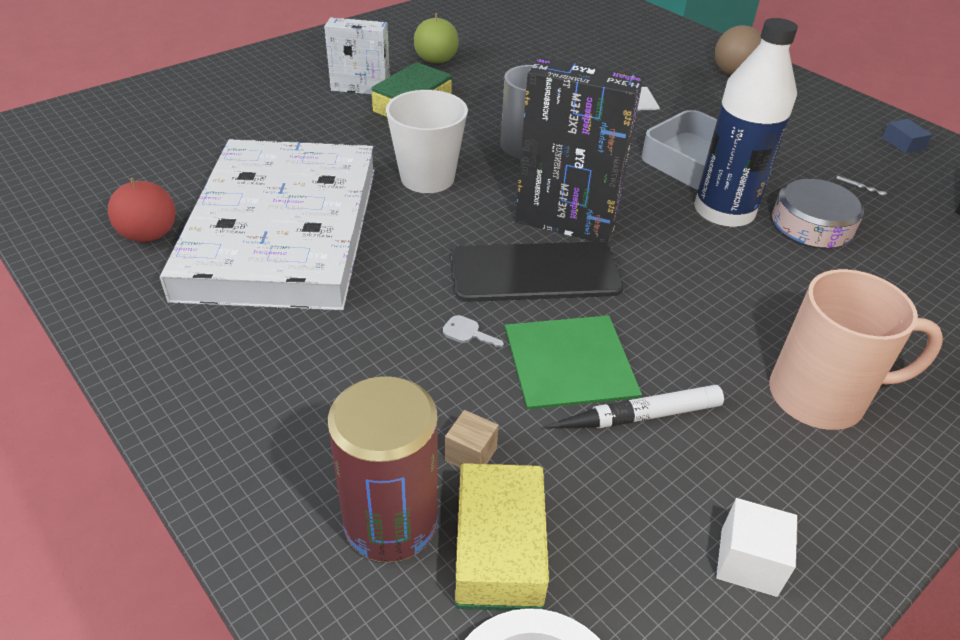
1. What is the depth separation between the key near column 467, row 331 and pixel column 865, row 232, the farther of the two?
1) 26.9 centimetres
2) 3.5 centimetres
3) 7.0 centimetres
4) 13.7 centimetres
4
2. Of pixel column 363, row 445 and the tile near column 570, row 362, which is a longer way from the camera?
1) pixel column 363, row 445
2) the tile near column 570, row 362
2
3. How far from the camera would you say the phone near column 535, row 271 is?
1) 46.8 centimetres
2) 29.2 centimetres
3) 75.2 centimetres
4) 120.7 centimetres
3
4. Give the depth of pixel column 266, row 422 relative to the camera.
1) 104.8 centimetres
2) 61.7 centimetres
2
5. Could you estimate how far pixel column 827, row 361 is from the camera?
1) 39.1 centimetres
2) 59.1 centimetres
3) 89.3 centimetres
4) 25.9 centimetres
2
6. I need to know: is the box near column 575, row 147 nearer the camera than pixel column 385, row 77 is?
1) Yes
2) No
1
